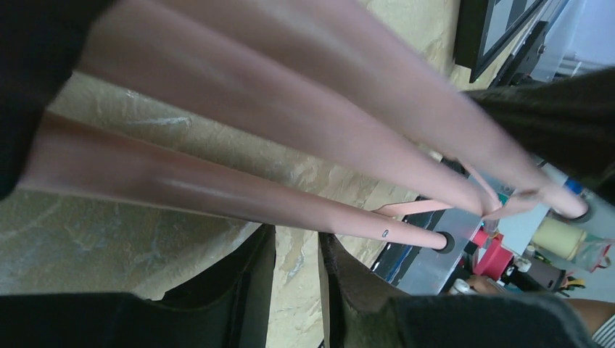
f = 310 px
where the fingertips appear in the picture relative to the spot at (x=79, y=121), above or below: Below.
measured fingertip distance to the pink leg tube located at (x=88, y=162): 4 inches.
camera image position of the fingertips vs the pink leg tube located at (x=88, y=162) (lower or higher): Lower.
